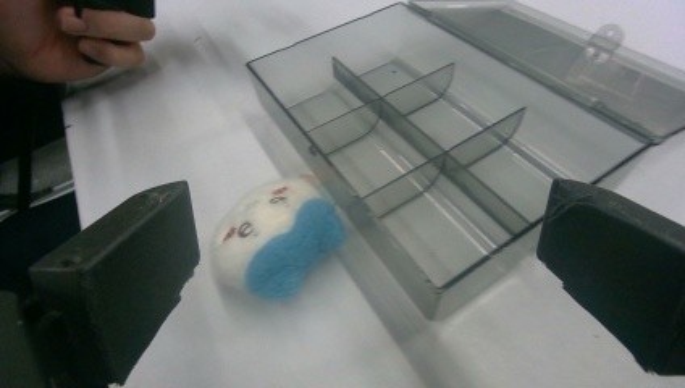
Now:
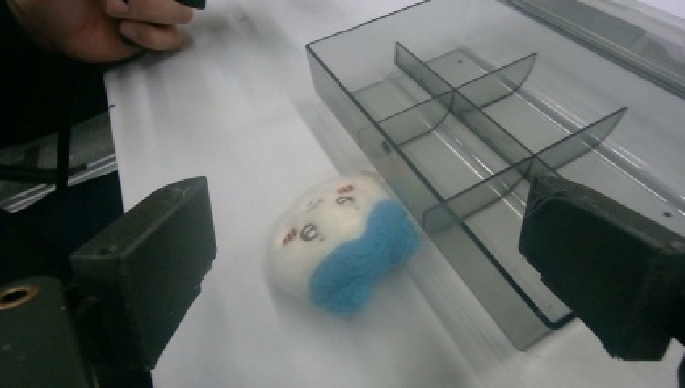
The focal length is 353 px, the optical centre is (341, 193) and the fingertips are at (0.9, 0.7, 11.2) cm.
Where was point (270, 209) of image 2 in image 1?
[218, 213]
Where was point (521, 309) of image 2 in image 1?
[426, 287]
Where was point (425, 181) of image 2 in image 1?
[346, 181]
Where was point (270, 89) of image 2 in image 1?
[222, 104]
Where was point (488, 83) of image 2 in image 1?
[414, 90]
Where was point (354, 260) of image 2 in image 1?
[283, 251]
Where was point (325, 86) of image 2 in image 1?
[265, 100]
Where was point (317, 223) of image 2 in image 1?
[252, 221]
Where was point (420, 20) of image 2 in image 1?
[356, 36]
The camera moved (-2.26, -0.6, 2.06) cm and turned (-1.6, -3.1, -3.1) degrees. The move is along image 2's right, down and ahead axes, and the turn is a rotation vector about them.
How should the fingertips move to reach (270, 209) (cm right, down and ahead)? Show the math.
In image 1: (218, 213)
Lens distortion: small
Without the rotation = (218, 213) rotated by (1.6, 3.1, 3.1) degrees = (239, 197)
Parallax in x = 239 - 270 = -31 px
Pixels from centre = 239 - 341 = -102 px
Depth = (focal length * move right - pixels from centre * move ahead) / parallax = (353 * (-2.26) - (-102) * 2.06) / (-31) = (-797.78 - (-210.12)) / (-31) = -587.66 / (-31) = 19.0 cm
Right of the camera = (x - centre x) * depth / focal length = (270 - 341) * 19.0 / 353 = -3.8 cm
Down from the camera = (y - centre y) * depth / focal length = (209 - 193) * 19.0 / 353 = 0.9 cm
From the fingertips = (right, down, depth) - fingertips = (-3.8, 0.9, 19.0) - (0.9, 0.7, 11.2) = (-4.7, 0.2, 7.8) cm
Between the fingers? no
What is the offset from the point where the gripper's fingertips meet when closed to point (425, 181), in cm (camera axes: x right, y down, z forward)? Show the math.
In image 1: (346, 181)
Lens distortion: small
Without the rotation = (346, 181) rotated by (1.6, 3.1, 3.1) degrees = (366, 172)
Parallax in x = 366 - 425 = -59 px
Pixels from centre = 366 - 341 = 25 px
Depth = (focal length * move right - pixels from centre * move ahead) / parallax = (353 * (-2.26) - 25 * 2.06) / (-59) = (-797.78 - 51.5) / (-59) = -849.28 / (-59) = 14.4 cm
Right of the camera = (x - centre x) * depth / focal length = (425 - 341) * 14.4 / 353 = 3.4 cm
Down from the camera = (y - centre y) * depth / focal length = (181 - 193) * 14.4 / 353 = -0.5 cm
From the fingertips = (right, down, depth) - fingertips = (3.4, -0.5, 14.4) - (0.9, 0.7, 11.2) = (2.5, -1.2, 3.2) cm
Between the fingers? no
